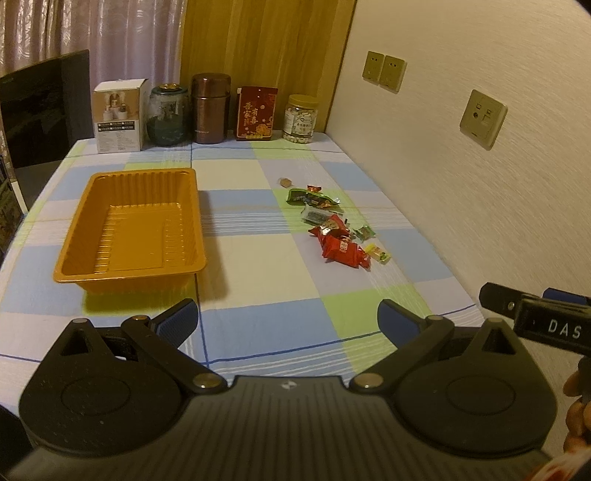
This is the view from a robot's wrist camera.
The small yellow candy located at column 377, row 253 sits 19 inches from the camera.
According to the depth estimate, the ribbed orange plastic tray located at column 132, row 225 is 18 inches from the camera.
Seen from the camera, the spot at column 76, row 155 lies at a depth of 23 inches.
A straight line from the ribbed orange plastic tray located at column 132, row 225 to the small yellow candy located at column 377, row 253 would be 18 inches long.
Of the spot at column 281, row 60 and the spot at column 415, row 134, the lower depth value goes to the spot at column 415, row 134.
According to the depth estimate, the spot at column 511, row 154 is 13 inches from the camera.
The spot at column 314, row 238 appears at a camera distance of 20 inches.
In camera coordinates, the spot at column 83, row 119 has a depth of 31 inches.
